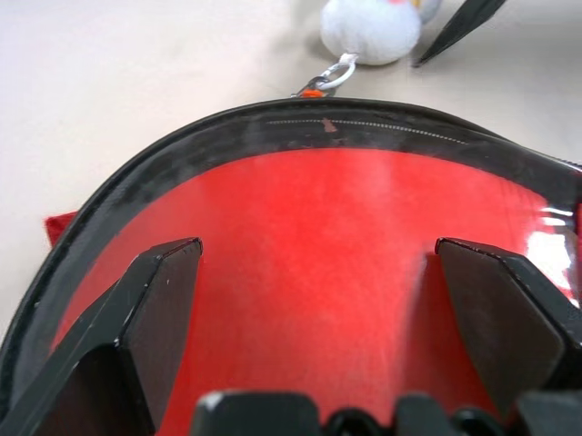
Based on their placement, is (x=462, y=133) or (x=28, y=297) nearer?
(x=28, y=297)

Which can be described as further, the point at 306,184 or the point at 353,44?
the point at 353,44

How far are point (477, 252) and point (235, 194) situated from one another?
0.077 m

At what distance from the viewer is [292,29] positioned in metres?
0.213

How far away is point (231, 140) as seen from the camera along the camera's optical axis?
13.1cm

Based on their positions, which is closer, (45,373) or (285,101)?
(45,373)

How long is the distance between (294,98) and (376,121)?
33 mm

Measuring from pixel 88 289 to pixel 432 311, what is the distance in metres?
0.100

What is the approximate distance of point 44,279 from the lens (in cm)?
10.3

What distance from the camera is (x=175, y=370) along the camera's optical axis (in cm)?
8.2

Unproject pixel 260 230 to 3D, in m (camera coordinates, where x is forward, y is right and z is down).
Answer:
(0.116, -0.010, 0.003)

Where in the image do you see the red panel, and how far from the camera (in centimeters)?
(318, 272), 10.7 centimeters

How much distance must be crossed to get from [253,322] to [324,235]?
0.035 metres

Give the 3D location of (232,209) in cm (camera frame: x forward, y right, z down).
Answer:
(12.1, -2.0, -0.3)

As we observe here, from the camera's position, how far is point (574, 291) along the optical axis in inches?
3.87

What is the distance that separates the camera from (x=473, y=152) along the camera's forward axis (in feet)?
0.407

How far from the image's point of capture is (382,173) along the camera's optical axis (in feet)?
0.408

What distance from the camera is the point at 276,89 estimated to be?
0.178 metres
